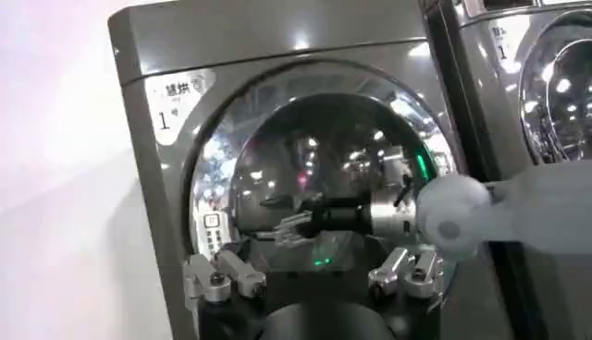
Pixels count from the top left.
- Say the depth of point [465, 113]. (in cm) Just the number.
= 75.5
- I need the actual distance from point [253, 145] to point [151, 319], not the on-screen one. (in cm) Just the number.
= 93.5
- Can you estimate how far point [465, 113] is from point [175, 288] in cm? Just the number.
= 75.4
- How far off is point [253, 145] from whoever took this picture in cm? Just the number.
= 57.2
